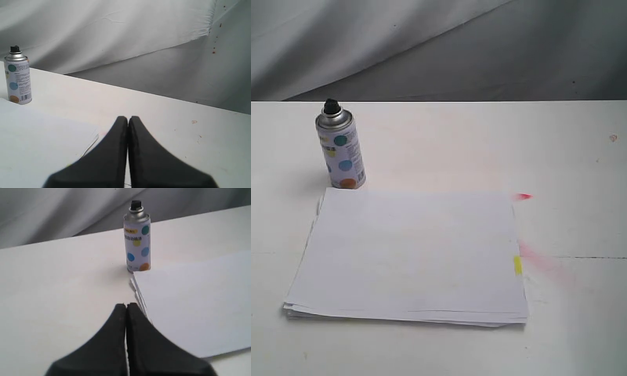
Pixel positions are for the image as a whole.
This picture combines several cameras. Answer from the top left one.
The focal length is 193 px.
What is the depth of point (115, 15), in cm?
88.9
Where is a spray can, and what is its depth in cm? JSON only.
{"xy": [17, 76], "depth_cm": 55.9}
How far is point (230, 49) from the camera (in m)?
0.838
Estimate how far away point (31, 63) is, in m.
1.101
